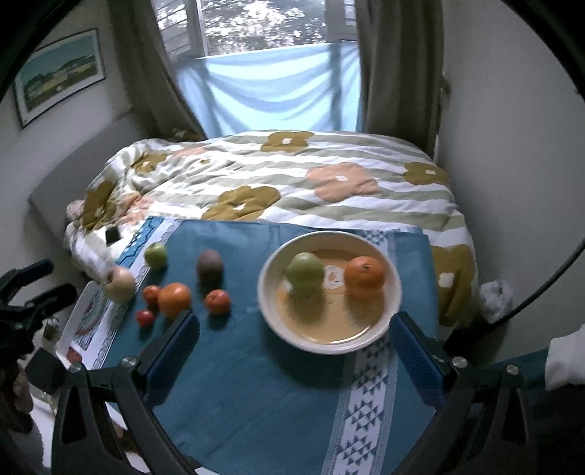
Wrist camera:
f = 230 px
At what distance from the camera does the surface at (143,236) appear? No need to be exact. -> Maybe 46 centimetres.
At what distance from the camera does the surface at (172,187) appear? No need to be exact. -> Maybe 97 centimetres.
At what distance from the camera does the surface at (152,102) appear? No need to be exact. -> Maybe 119 centimetres.
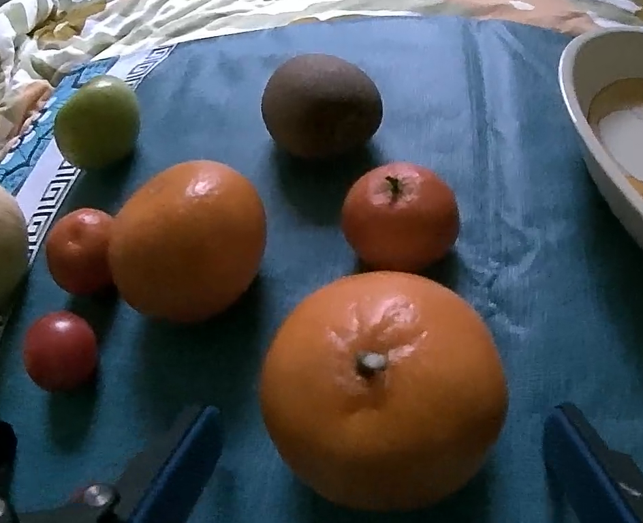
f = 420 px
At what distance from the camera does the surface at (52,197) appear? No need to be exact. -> Maybe 22 centimetres.
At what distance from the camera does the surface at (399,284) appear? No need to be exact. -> Maybe 9 centimetres.
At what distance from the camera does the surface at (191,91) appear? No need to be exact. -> Maybe 24 centimetres.
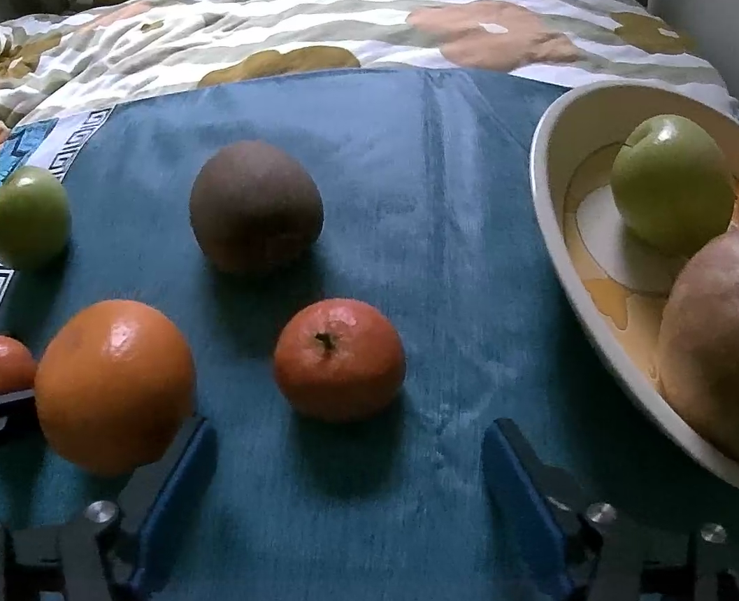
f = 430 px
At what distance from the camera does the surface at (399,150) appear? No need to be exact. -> Maybe 19 centimetres.
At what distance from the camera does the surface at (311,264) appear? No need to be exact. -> Maybe 16 centimetres.
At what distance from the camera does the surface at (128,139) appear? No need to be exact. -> Maybe 22 centimetres.
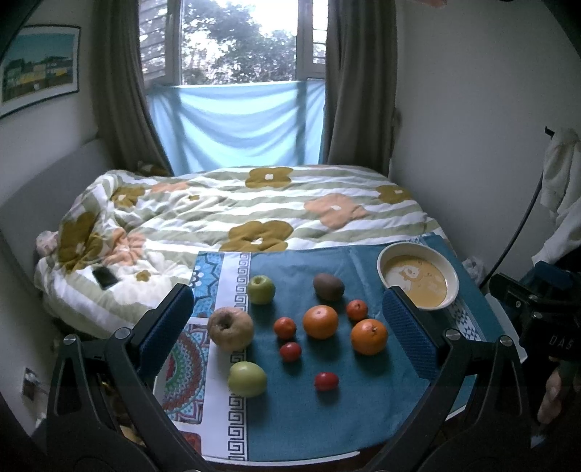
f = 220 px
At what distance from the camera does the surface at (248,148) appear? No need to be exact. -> Maybe 159 centimetres.
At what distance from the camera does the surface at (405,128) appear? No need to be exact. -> Maybe 127 centimetres.
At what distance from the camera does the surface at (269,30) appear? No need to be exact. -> Maybe 114 centimetres.
